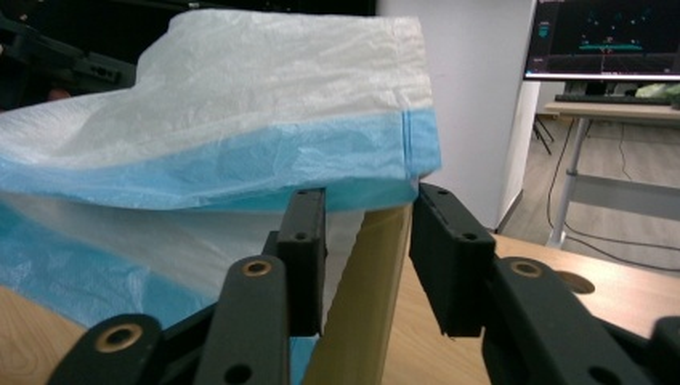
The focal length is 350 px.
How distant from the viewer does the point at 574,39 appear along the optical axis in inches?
58.74

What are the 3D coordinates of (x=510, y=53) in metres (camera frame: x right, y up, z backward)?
(0.786, 0.635, -1.576)

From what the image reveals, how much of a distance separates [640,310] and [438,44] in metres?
1.605

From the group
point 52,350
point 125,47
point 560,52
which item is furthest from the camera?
point 560,52

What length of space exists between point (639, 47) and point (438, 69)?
79.5 cm

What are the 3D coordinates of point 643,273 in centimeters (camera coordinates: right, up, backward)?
(38.6, -10.2, -43.6)

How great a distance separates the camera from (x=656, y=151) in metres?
3.745

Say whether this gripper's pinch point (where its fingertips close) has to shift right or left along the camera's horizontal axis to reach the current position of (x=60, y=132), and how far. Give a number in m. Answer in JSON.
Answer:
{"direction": "left", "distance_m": 0.149}

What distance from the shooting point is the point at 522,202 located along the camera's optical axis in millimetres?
2347

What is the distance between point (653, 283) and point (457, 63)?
1493 millimetres

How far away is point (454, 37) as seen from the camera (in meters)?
1.669

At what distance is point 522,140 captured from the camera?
77.29 inches

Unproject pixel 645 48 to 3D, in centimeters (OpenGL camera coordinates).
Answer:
(124.0, 58.2, -139.8)

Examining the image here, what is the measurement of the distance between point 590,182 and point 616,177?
5.663 ft

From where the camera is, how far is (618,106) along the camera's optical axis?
4.242 ft

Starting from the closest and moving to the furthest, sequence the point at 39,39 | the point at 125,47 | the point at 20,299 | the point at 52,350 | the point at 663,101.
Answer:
the point at 39,39, the point at 52,350, the point at 20,299, the point at 125,47, the point at 663,101

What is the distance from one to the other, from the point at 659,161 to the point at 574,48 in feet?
9.269

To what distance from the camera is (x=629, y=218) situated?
2100 millimetres

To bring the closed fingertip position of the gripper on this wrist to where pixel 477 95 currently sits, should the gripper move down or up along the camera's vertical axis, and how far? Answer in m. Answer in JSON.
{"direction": "up", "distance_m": 0.486}

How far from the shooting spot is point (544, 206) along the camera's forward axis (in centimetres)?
230.2

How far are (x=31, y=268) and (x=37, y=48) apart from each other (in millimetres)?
133

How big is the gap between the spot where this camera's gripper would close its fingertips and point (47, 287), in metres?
0.149

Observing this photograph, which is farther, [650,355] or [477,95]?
[477,95]

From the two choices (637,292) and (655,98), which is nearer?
(637,292)

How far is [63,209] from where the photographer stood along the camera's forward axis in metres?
0.163

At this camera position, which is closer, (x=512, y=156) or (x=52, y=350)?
(x=52, y=350)

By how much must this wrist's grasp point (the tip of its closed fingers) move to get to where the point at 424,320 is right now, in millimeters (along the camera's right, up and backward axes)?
(78, -121, -241)
